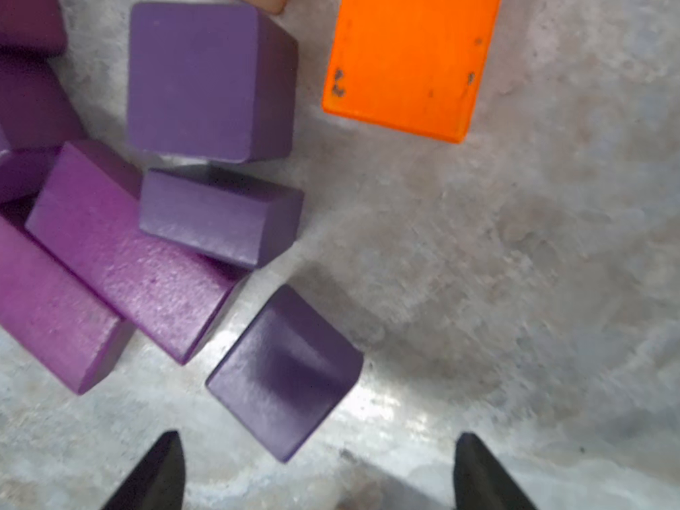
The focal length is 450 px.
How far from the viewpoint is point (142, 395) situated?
5.69 inches

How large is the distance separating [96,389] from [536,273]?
0.440 ft

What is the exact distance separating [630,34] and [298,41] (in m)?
0.076

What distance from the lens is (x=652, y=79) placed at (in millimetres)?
99

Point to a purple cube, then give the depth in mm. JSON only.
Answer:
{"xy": [284, 373], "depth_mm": 114}

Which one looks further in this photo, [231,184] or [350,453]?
[350,453]

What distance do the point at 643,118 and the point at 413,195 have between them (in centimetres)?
5.4

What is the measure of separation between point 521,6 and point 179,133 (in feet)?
0.267

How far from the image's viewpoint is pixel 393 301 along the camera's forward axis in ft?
0.402

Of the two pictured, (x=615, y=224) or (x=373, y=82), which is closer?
(x=373, y=82)

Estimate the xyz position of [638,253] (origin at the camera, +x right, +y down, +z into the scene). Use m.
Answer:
(0.070, -0.001, 0.109)

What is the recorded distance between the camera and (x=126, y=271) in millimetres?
118

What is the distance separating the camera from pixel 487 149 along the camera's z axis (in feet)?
0.357

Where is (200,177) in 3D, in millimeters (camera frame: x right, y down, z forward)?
(-32, -17, 102)

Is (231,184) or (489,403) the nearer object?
(231,184)

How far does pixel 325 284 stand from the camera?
125mm

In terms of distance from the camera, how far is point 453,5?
0.258 feet

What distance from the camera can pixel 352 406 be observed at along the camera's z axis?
0.132m
